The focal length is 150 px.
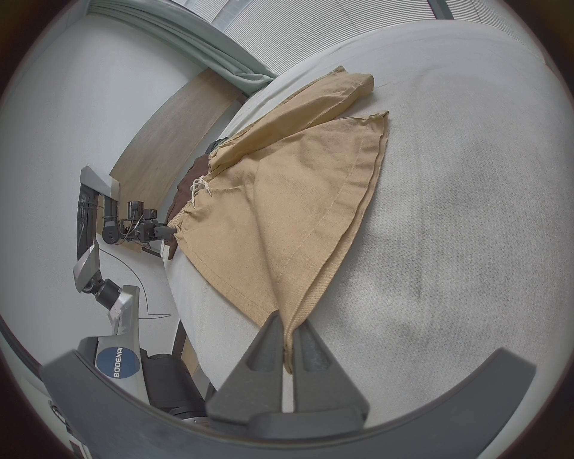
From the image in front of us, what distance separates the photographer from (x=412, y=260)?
0.08 metres

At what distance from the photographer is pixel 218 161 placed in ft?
0.98

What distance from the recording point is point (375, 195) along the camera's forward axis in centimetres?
10.7

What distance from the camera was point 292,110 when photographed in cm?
19.9

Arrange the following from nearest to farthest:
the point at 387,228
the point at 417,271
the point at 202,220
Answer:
the point at 417,271
the point at 387,228
the point at 202,220

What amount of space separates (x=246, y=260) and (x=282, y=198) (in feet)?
0.25

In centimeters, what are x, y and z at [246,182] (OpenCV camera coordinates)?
(-5.9, -7.3, 22.7)

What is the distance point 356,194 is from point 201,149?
1180mm

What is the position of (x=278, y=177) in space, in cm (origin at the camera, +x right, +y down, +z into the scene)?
(-0.8, -6.0, 16.9)

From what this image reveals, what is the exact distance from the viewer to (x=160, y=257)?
2.646 feet

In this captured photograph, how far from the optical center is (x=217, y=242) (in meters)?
0.22

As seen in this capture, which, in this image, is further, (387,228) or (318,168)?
(318,168)

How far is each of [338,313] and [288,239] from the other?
0.06 m

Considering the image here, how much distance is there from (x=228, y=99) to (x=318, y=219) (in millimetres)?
1489

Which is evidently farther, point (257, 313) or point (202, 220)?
point (202, 220)

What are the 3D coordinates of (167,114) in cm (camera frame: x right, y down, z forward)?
(-79.8, -78.4, 72.8)

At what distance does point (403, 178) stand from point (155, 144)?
1213mm

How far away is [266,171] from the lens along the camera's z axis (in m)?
0.19

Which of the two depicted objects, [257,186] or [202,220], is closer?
[257,186]

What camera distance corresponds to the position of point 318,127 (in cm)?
16.7

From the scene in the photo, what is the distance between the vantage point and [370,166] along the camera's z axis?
0.367ft

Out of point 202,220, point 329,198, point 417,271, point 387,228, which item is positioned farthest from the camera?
point 202,220

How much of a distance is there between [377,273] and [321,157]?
12.1 cm
